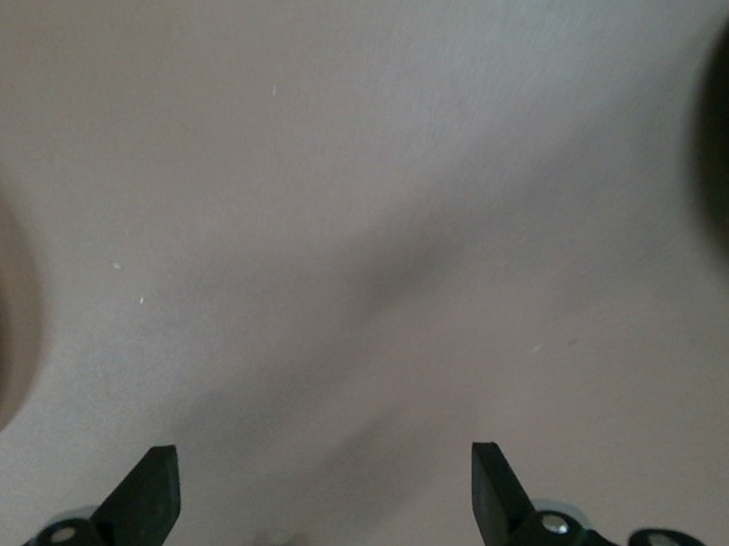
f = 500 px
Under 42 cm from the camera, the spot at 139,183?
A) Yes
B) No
A
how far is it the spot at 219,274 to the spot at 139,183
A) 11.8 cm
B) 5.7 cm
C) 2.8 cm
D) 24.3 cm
B
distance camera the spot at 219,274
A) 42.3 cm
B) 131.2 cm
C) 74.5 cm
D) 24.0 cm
D
